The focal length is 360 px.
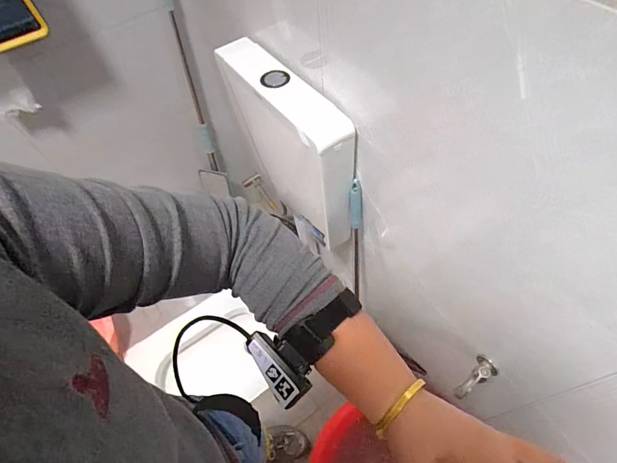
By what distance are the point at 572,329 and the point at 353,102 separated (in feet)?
1.55

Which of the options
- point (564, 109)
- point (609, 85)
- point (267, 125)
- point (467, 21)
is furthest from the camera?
point (267, 125)

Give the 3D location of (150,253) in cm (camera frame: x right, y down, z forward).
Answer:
(-10.6, 1.5, 24.7)

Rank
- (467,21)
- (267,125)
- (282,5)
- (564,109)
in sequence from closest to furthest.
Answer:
(564,109), (467,21), (267,125), (282,5)

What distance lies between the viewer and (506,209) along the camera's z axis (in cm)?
46.5

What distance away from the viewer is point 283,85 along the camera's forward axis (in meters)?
0.66

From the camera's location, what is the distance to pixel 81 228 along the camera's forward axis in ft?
0.70

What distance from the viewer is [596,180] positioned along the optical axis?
1.131 ft

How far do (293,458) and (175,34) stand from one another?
121.7 cm

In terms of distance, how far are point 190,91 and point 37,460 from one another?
105.6 cm

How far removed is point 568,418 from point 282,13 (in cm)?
102.2

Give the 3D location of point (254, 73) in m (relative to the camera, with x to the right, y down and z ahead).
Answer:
(-0.099, -0.292, 0.675)

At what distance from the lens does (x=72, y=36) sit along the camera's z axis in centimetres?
87.4

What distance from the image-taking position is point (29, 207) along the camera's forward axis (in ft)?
0.65

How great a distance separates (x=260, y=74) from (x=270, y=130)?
11.9cm

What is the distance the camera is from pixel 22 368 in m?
0.16

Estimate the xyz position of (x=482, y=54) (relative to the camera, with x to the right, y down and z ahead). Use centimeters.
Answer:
(18.3, -18.6, 37.5)

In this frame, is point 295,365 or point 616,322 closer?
point 295,365

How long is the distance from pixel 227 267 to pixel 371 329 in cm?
13.2

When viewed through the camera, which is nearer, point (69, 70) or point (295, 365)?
point (295, 365)

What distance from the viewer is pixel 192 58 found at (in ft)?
3.66

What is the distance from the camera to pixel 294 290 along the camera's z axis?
303mm
